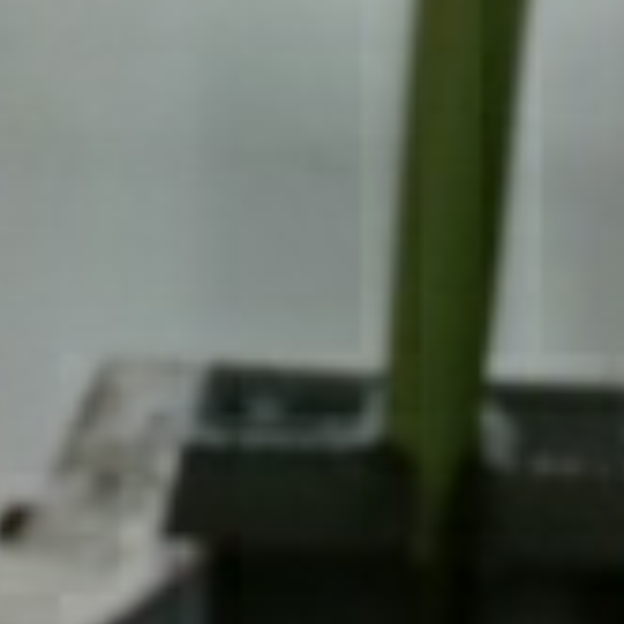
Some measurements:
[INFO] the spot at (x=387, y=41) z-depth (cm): 25
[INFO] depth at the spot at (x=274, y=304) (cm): 26
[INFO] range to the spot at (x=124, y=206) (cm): 26
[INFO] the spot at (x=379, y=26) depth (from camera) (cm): 24
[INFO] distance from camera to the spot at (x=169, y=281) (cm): 26
